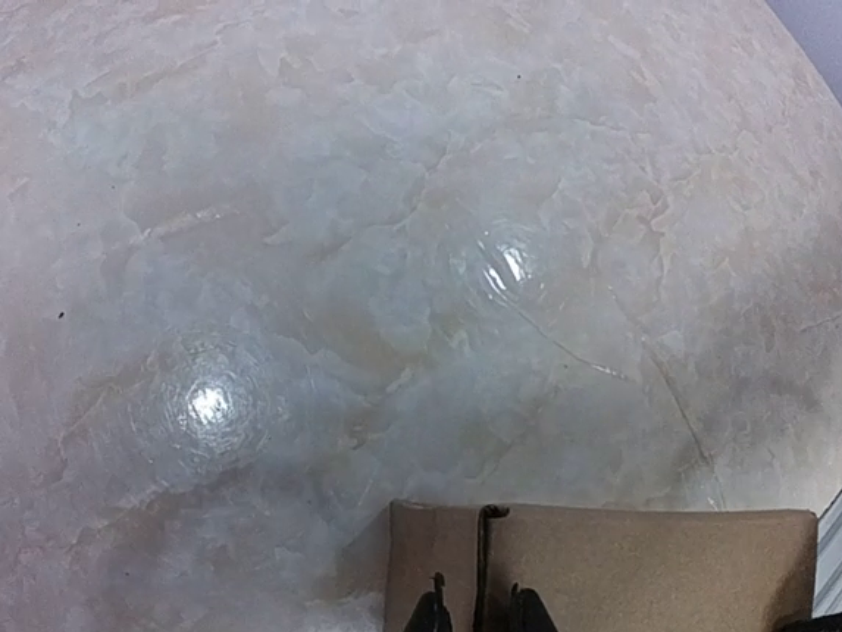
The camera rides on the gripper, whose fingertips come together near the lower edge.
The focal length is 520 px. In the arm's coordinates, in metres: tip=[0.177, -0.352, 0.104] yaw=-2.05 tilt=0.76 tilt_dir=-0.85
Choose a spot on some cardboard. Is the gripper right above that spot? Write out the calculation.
Cardboard: pixel (667, 603)
Spot straight below the gripper: (478, 610)
Error right in the picture ≈ 0.044 m
Error up in the picture ≈ -0.005 m
Picture right, in the arm's axes = (cos(yaw), sin(yaw)) = (cos(-2.05), sin(-2.05)) = (-0.461, -0.887)
Picture up, in the arm's axes = (-sin(yaw), cos(yaw)) = (0.887, -0.461)
Move = error right * picture right + error up * picture up = 0.044 * (-0.461, -0.887) + (-0.005) * (0.887, -0.461) = (-0.025, -0.037) m
Target = tip + move = (0.177, -0.352) + (-0.025, -0.037) = (0.152, -0.389) m
Distance to move = sqrt((-0.025)^2 + (-0.037)^2) = 0.045 m
Lined up (within 0.02 m)? 0.045 >= 0.02, so no
